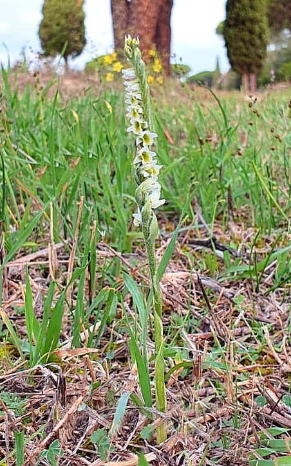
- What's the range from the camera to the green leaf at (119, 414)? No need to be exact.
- 39 centimeters
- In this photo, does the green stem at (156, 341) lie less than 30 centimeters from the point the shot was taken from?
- no
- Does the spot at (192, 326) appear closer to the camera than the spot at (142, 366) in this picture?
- no
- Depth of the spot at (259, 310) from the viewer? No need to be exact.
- 56 centimeters
